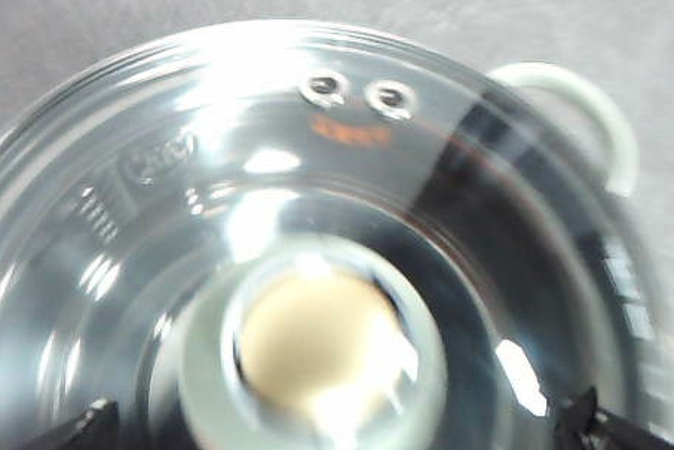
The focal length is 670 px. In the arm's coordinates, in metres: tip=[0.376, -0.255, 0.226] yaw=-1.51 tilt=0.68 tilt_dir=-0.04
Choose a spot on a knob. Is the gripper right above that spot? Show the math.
Knob: pixel (324, 352)
Spot straight below the gripper: (329, 439)
Gap right in the image ≈ -0.002 m
Gap up in the image ≈ 0.019 m
Image right, in the arm's axes = (cos(yaw), sin(yaw)) = (cos(-1.51), sin(-1.51)) = (0.061, -0.998)
Image up, in the arm's axes = (-sin(yaw), cos(yaw)) = (0.998, 0.061)
Move = gap right * image right + gap up * image up = -0.002 * (0.061, -0.998) + 0.019 * (0.998, 0.061) = (0.019, 0.003) m
Target = tip + move = (0.376, -0.255) + (0.019, 0.003) = (0.395, -0.252) m
Length of the move = sqrt(0.019^2 + 0.003^2) = 0.019 m
Lined up (within 0.02 m)? 0.019 < 0.02, so yes
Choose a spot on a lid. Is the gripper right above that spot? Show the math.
Lid: pixel (152, 195)
Spot straight below the gripper: (329, 439)
Gap right in the image ≈ -0.064 m
Gap up in the image ≈ 0.099 m
Image right, in the arm's axes = (cos(yaw), sin(yaw)) = (cos(-1.51), sin(-1.51)) = (0.061, -0.998)
Image up, in the arm's axes = (-sin(yaw), cos(yaw)) = (0.998, 0.061)
Move = gap right * image right + gap up * image up = -0.064 * (0.061, -0.998) + 0.099 * (0.998, 0.061) = (0.095, 0.070) m
Target = tip + move = (0.376, -0.255) + (0.095, 0.070) = (0.471, -0.185) m
Length of the move = sqrt(0.095^2 + 0.070^2) = 0.118 m
Lined up (within 0.02 m)? 0.118 >= 0.02, so no
